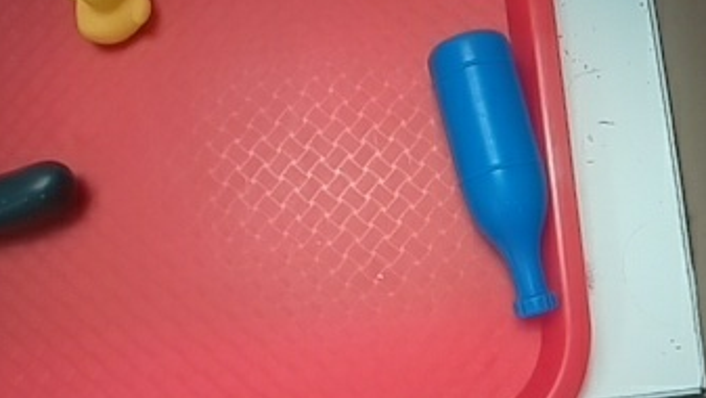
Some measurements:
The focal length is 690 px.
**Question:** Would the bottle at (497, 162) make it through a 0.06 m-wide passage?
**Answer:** yes

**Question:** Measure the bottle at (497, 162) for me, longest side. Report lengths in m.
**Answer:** 0.113 m

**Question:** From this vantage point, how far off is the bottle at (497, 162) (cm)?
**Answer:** 26.0 cm

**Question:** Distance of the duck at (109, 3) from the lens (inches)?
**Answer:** 11.0 in

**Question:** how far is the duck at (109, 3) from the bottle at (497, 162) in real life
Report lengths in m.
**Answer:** 0.173 m

